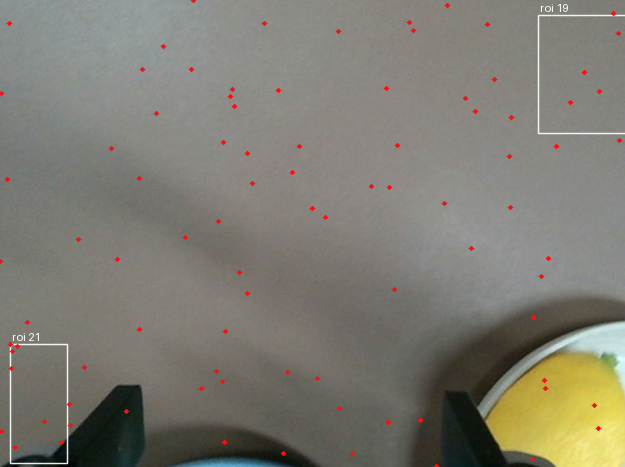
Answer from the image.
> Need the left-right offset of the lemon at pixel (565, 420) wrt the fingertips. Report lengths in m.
About 0.127 meters to the right.
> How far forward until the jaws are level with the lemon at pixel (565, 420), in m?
Something like 0.077 meters.
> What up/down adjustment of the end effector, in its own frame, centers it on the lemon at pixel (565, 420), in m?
0.041 meters down relative to the gripper axis.
